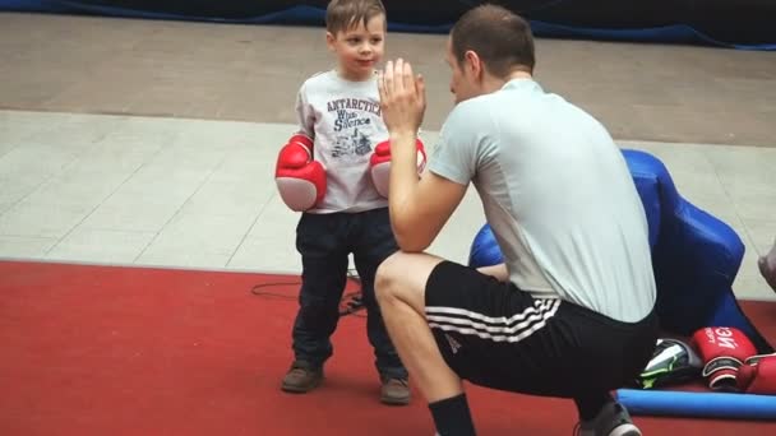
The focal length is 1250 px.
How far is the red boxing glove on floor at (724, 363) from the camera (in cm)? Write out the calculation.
Edge pixels: (695, 349), (756, 349)
Real size ≈ 20.4 cm
Apparent size = 756 − 695 = 61 px
Depth = focal length × real size / apparent size = 1250 × 20.4 / 61 = 418.0 cm
